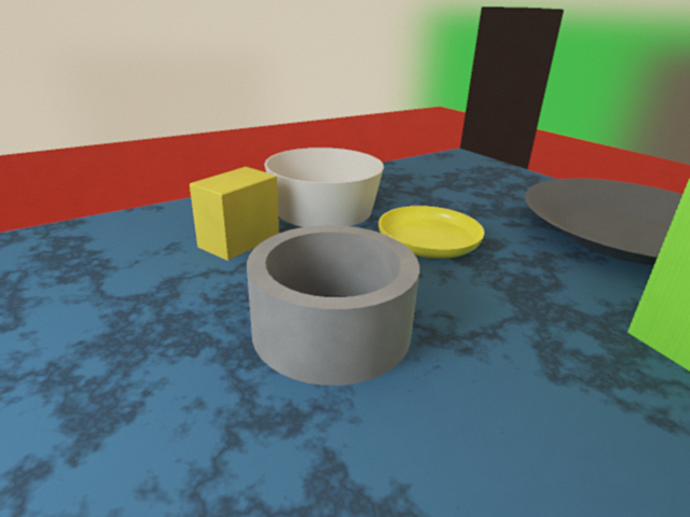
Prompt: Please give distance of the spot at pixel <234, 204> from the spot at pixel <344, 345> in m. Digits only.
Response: 0.162

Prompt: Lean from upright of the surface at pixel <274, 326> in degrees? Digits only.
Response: 0

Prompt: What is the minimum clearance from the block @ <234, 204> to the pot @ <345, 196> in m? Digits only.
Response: 0.018

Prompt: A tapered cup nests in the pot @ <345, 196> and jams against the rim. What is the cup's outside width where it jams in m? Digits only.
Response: 0.107

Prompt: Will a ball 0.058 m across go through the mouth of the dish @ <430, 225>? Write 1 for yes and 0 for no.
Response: 1

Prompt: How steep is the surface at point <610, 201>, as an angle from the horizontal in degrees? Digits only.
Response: 26

